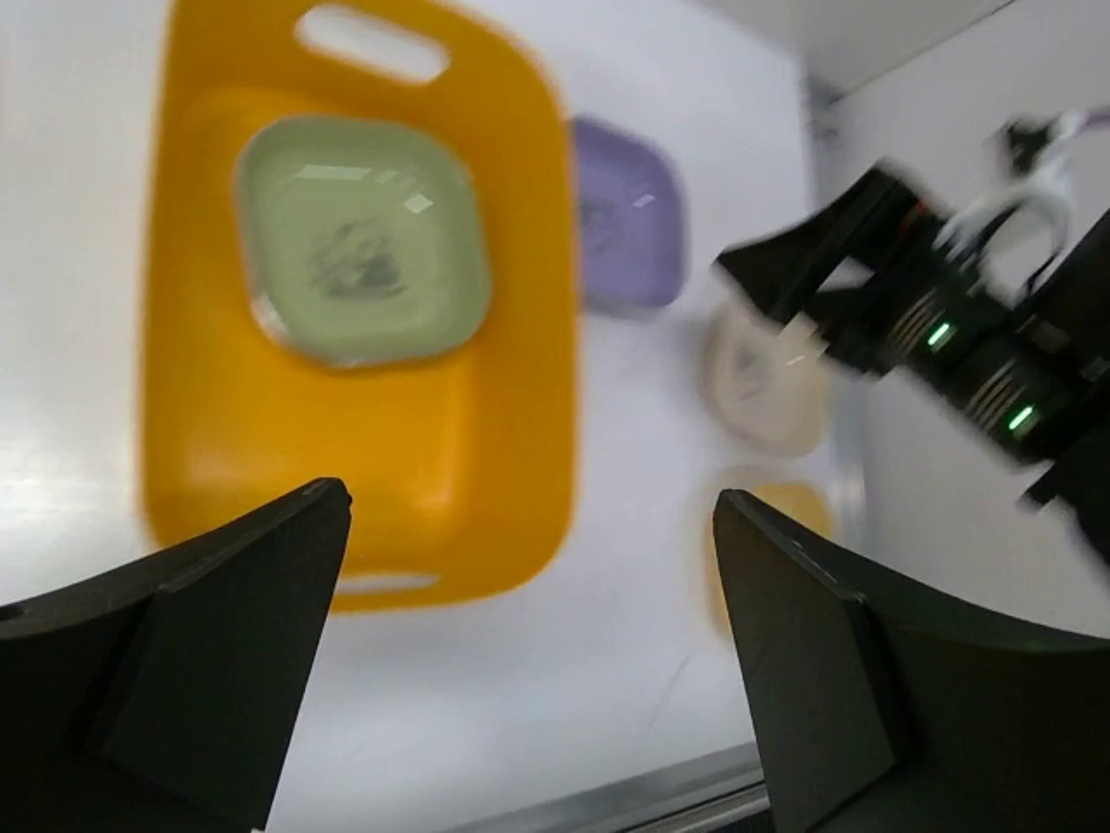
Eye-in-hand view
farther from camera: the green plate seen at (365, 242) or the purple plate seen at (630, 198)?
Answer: purple plate
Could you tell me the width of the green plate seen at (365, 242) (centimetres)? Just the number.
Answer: 14.7
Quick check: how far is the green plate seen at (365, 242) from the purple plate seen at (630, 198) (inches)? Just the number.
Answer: 9.8
